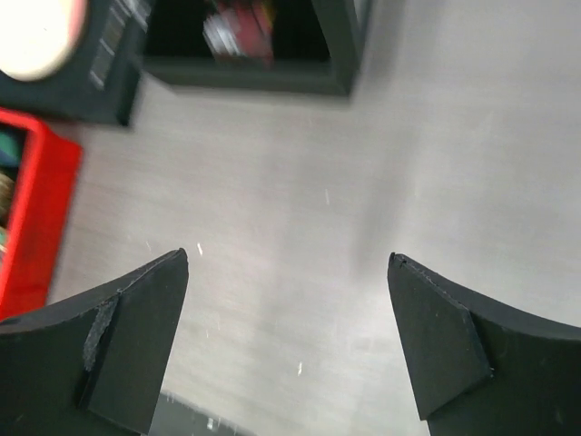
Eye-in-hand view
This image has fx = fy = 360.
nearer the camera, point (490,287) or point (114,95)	point (490,287)
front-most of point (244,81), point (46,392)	point (46,392)
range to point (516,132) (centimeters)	34.0
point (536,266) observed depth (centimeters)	32.7
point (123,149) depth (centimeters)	49.8
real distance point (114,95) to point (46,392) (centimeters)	51.8
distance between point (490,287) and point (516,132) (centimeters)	15.2
